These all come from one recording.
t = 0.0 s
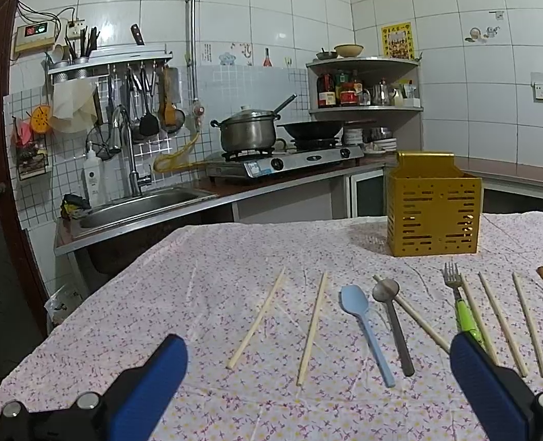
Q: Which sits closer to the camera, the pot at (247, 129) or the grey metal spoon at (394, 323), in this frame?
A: The grey metal spoon.
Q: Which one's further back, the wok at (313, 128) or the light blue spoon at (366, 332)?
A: The wok.
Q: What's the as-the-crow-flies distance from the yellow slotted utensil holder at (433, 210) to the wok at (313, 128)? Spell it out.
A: One hundred seventeen centimetres.
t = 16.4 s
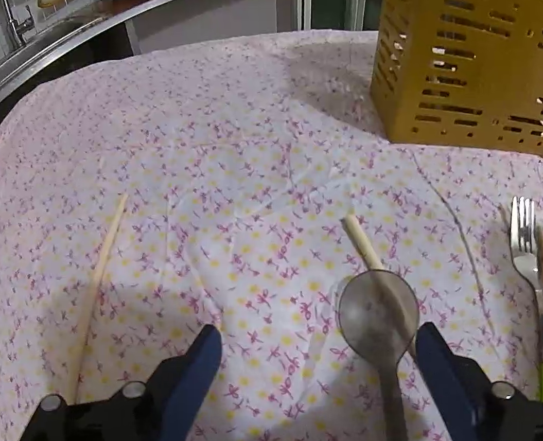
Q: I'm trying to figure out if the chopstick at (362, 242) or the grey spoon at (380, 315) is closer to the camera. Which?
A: The grey spoon.
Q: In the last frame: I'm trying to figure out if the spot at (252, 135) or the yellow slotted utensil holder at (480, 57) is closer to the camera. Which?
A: The yellow slotted utensil holder at (480, 57).
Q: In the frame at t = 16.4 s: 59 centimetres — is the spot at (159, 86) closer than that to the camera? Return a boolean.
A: True
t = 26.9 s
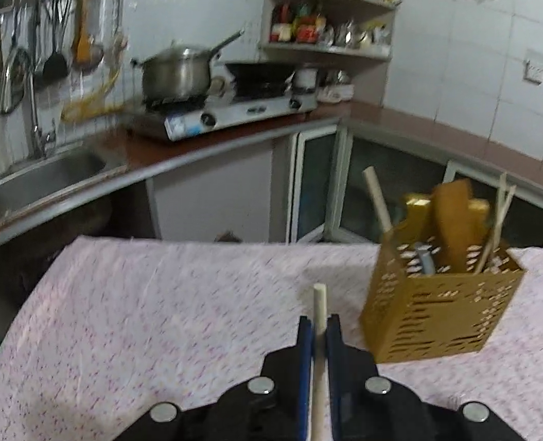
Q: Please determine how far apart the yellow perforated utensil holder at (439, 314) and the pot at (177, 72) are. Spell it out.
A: Ninety-seven centimetres.
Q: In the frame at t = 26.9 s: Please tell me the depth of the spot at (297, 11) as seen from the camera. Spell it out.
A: One hundred forty-five centimetres.
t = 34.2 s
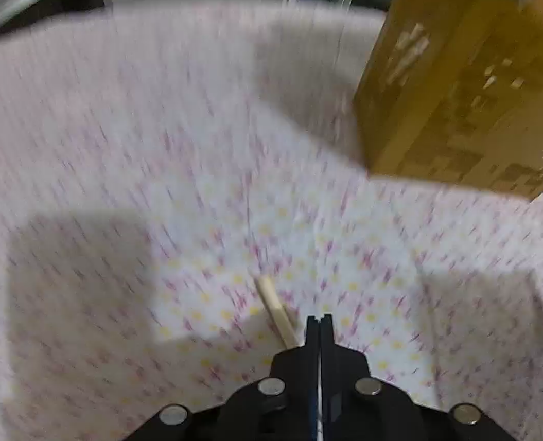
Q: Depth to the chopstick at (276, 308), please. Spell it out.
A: Fifteen centimetres.
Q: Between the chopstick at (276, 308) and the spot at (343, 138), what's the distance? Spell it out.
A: Twelve centimetres.
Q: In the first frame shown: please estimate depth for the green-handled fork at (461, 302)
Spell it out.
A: Thirty-two centimetres.
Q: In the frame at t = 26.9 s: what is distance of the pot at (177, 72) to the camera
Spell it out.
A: Ninety-one centimetres.
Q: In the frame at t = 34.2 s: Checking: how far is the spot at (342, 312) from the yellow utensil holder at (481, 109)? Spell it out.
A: Thirteen centimetres.
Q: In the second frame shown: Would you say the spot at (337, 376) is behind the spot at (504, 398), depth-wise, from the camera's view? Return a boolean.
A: True
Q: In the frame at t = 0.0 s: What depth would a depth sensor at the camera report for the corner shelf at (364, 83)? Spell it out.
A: One hundred ninety-seven centimetres.
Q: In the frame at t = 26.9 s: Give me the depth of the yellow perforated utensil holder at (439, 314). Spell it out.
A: Twenty-seven centimetres.
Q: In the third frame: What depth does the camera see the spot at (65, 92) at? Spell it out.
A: Ninety-two centimetres.
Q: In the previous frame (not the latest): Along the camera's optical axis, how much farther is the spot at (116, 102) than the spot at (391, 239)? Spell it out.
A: Eighty-five centimetres.
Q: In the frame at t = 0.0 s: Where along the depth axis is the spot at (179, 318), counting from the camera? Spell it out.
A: Thirty-eight centimetres.
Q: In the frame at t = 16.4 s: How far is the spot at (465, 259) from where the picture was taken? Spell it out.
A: Fourteen centimetres.
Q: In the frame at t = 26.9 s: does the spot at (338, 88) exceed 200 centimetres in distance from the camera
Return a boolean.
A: False
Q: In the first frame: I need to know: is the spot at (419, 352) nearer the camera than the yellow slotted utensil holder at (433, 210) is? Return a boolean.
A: True
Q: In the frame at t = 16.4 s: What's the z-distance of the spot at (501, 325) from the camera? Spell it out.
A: Twelve centimetres.
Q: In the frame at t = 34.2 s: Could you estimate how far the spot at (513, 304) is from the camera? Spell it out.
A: Fifteen centimetres.
